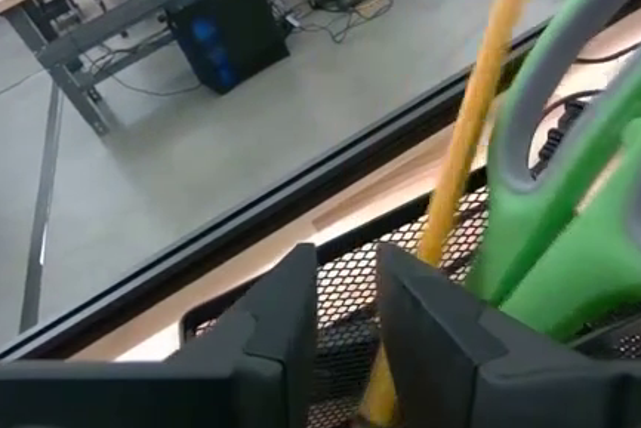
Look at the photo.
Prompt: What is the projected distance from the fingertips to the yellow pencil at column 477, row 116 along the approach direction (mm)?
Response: 16 millimeters.

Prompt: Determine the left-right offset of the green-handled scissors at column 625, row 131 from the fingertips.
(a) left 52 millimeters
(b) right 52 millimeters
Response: (b) right 52 millimeters

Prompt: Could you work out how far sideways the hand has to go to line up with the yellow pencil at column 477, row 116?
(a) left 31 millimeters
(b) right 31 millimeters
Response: (b) right 31 millimeters

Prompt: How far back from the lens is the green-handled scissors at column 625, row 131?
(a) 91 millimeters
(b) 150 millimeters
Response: (a) 91 millimeters

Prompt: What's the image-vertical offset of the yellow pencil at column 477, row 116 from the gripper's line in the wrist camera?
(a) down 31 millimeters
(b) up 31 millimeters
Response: (b) up 31 millimeters

